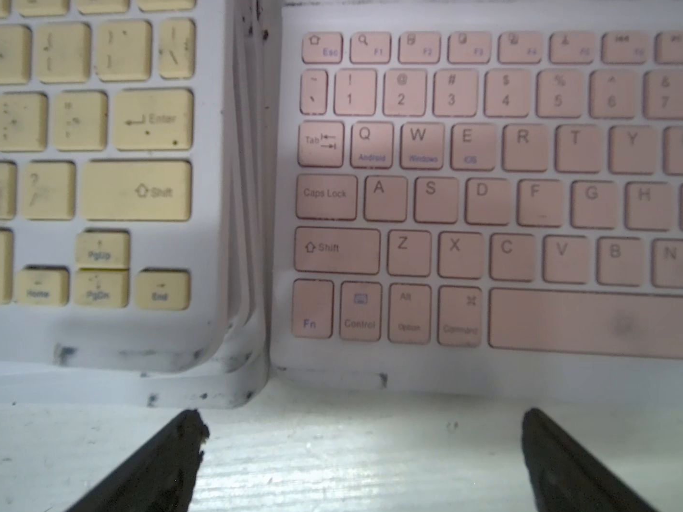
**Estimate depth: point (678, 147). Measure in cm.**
10.0 centimeters

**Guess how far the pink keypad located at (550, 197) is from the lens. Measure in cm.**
10.6 centimeters

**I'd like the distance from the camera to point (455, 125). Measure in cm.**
10.9 centimeters

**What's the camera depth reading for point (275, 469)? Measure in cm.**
12.3 centimeters

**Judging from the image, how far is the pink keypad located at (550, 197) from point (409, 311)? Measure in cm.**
6.1 centimeters

